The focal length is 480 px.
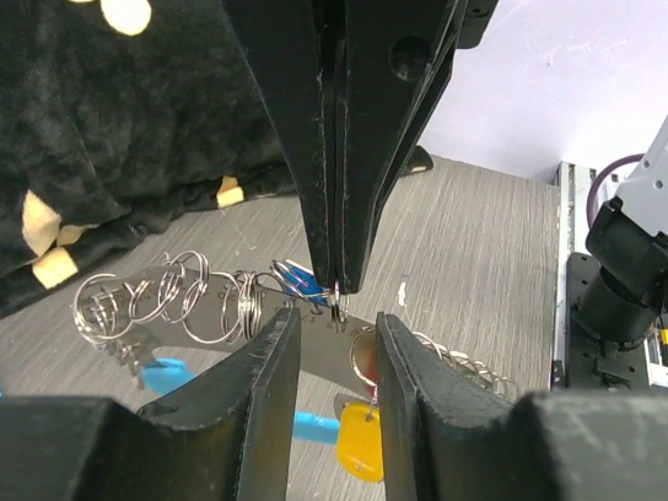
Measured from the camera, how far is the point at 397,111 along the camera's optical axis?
10.4 centimetres

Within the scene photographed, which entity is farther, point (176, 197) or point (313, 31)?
point (176, 197)

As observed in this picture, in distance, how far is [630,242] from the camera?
37.5 centimetres

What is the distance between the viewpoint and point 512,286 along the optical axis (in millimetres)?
508

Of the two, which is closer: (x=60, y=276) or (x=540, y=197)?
(x=60, y=276)

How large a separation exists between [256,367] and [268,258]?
1.386 ft

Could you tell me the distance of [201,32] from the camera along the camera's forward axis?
18.19 inches

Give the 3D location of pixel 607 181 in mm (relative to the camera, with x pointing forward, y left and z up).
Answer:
(667, -383, 97)

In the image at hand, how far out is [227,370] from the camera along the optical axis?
0.095m

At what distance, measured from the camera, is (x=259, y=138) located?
0.541 m

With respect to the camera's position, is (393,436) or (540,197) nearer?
(393,436)

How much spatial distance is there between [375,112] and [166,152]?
0.421 meters

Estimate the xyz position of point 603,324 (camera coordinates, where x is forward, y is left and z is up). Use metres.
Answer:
(0.436, -0.249, -0.069)

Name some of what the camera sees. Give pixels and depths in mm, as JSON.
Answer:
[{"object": "yellow key", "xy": [361, 443], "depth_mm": 181}]

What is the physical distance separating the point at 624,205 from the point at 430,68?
347 mm

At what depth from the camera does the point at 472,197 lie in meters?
0.622

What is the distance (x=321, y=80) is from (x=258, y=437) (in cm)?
7.1

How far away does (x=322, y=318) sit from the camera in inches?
6.27
